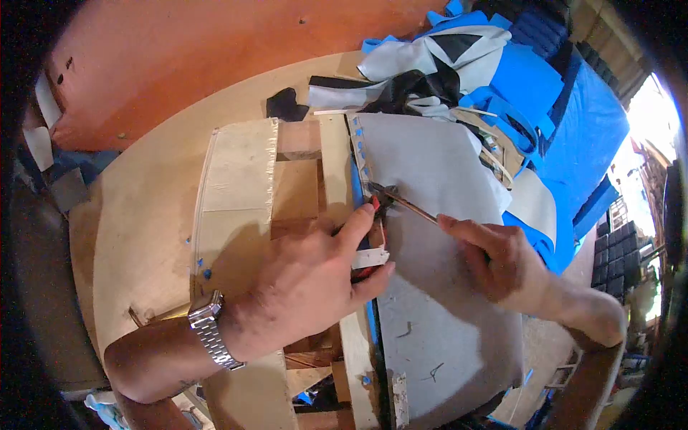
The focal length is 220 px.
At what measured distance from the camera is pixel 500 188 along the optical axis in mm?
833

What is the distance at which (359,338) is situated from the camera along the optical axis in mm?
178

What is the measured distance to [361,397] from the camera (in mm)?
153

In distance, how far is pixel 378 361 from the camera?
167 millimetres

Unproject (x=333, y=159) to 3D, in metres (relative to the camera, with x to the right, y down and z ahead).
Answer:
(-0.017, -0.062, 0.249)

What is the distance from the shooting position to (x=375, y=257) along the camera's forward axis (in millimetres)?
179

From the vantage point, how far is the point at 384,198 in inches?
9.00

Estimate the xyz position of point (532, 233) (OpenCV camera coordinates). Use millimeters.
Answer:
(1721, 185, 1505)

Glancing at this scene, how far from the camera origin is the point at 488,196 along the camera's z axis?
25.5 cm

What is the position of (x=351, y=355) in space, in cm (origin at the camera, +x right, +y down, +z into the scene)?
(0.4, 12.9, 17.1)

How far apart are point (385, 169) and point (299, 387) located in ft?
1.967

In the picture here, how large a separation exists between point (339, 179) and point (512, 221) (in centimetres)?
178.9

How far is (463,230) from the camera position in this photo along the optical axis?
0.176 metres

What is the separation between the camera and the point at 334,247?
0.163 meters
